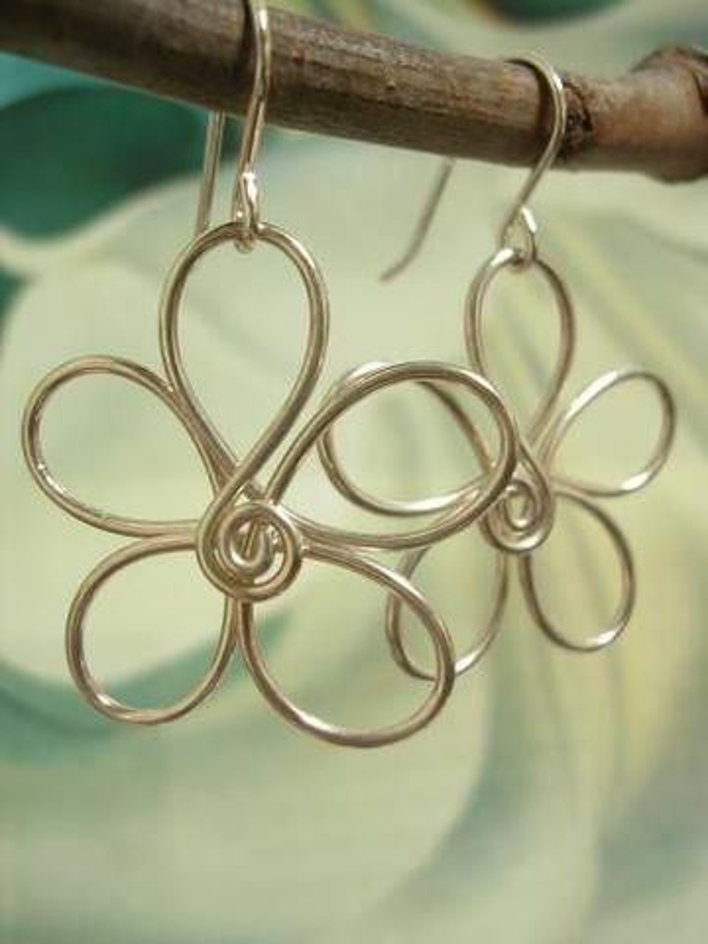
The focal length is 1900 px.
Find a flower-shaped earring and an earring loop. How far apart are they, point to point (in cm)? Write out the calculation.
Flower-shaped earring: pixel (537, 441), depth ≈ 16.4 cm
Earring loop: pixel (539, 168), depth ≈ 15.2 cm
Gap across the image ≈ 2.2 cm
Depth gap = 16.4 − 15.2 = 1.2 cm
Distance = √(gap across the image² + depth gap²) = √(2.2² + 1.2²) = 2.5 cm
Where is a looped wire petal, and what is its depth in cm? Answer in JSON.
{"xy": [404, 600], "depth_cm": 14.0}
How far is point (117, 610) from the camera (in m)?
0.19
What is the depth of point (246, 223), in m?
0.14
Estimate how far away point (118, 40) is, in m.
0.13
